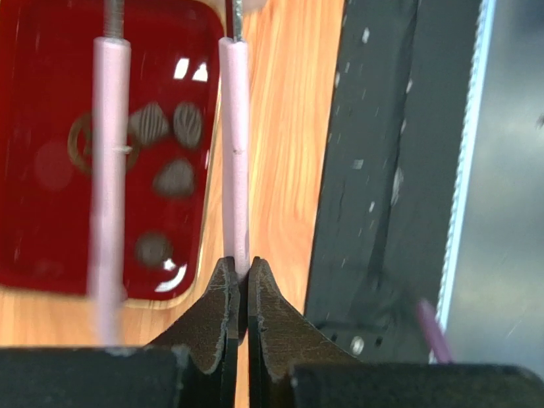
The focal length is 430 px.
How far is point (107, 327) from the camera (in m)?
0.35
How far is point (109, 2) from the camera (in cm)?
31.9
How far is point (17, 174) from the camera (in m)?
0.33
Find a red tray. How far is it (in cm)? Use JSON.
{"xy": [34, 184], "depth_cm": 33.2}
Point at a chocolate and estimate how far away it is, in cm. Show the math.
Pixel: (186, 112)
Edges: (188, 102), (188, 148)
Apparent size = 148 − 102 = 46 px
True size ≈ 3.5 cm
Depth = focal length × true size / apparent size = 430 × 3.5 / 46 = 32.7 cm
